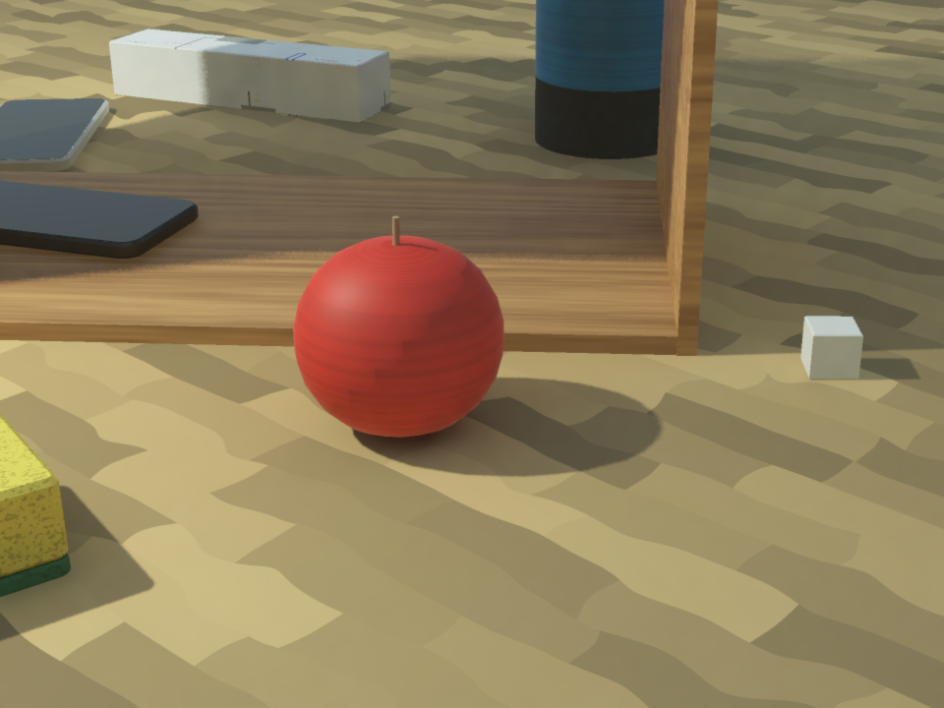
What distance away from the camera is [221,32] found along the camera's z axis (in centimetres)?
118.8

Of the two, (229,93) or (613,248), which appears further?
(229,93)

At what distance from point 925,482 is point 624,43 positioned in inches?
15.69

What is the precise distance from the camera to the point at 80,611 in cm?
43.4

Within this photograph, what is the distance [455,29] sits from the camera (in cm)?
119.5

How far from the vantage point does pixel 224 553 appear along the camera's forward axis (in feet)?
1.520

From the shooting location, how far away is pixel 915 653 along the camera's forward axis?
1.351 ft

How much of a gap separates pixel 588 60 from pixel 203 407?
373 millimetres

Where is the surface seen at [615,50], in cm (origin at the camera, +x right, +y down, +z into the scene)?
(8.1, -17.1, 82.8)

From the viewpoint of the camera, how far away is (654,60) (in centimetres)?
83.7

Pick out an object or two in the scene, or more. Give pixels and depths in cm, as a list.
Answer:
- phone (47, 132): 88.7 cm

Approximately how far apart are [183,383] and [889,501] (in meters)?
0.271

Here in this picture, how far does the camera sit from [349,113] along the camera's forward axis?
93.1 cm

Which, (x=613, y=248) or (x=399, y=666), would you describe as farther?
(x=613, y=248)

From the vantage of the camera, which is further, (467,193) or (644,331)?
(467,193)

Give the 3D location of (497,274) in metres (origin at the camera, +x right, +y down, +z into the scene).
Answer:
(0.011, -0.036, 0.662)

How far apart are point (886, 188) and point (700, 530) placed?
389 mm

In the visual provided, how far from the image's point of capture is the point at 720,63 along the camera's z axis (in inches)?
42.33
